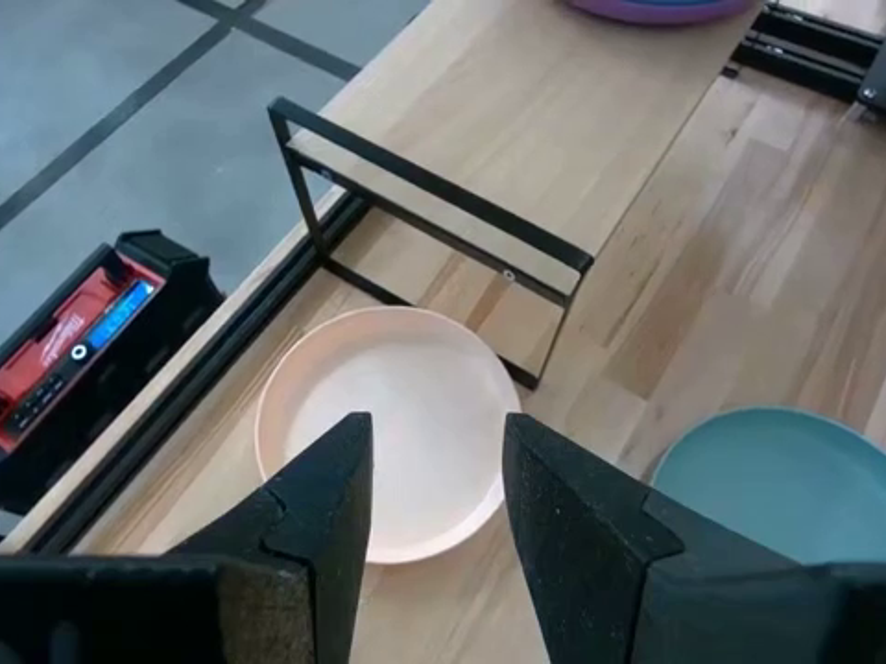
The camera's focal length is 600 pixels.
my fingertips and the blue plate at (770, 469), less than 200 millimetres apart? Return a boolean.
false
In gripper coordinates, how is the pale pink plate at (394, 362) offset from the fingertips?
left: 9 millimetres, down: 120 millimetres, forward: 330 millimetres
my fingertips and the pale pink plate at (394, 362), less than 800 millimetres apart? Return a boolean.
true
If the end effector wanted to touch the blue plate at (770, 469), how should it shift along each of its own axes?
right: 247 millimetres, down: 167 millimetres, forward: 253 millimetres
